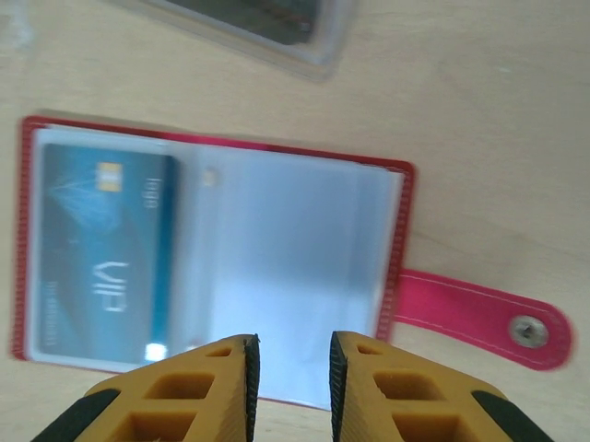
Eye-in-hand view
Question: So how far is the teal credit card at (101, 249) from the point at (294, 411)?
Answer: 4.1 inches

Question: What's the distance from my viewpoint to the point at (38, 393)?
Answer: 6.4 inches

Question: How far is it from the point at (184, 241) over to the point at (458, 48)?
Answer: 5.1 inches

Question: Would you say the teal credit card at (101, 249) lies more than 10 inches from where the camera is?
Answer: no

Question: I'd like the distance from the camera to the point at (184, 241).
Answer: 5.9 inches

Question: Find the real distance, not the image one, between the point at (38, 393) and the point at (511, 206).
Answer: 8.6 inches

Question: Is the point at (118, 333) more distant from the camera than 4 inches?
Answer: yes

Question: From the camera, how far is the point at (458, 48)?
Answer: 5.3 inches

